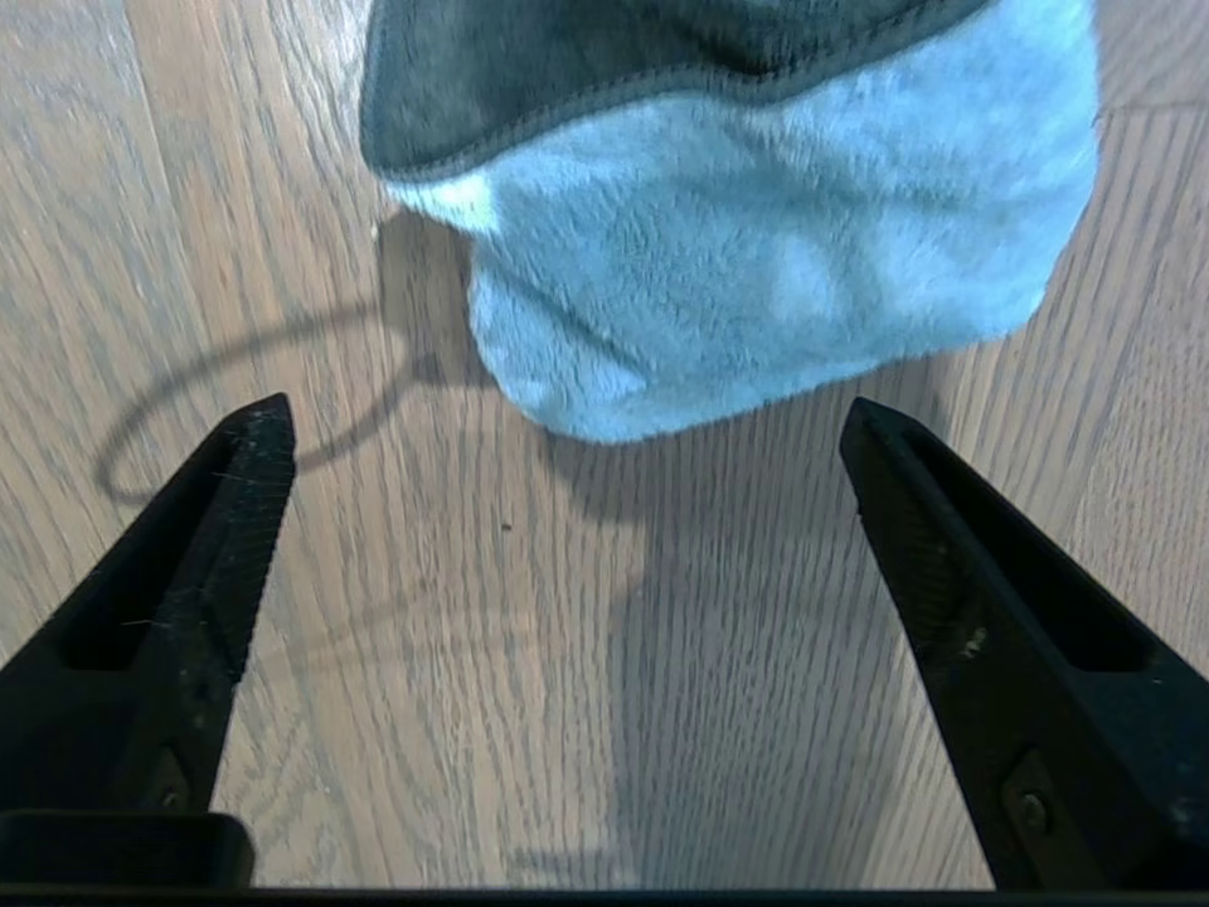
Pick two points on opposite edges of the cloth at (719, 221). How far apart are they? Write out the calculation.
Actual span ≈ 12.2 cm
Opposite edges: (440, 221), (1077, 221)
Span in pixels = 1077 - 440 = 637 px
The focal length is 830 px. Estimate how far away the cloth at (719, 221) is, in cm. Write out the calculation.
Distance = focal length · actual span / span in pixels = 830 · 12.2 / 637 = 15.9 cm
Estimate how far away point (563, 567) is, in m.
0.268
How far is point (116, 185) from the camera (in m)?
0.212
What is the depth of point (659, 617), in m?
0.276
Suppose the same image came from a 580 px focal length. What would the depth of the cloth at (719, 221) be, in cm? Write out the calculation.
Distance = focal length · actual span / span in pixels = 580 · 12.2 / 637 = 11.1 cm
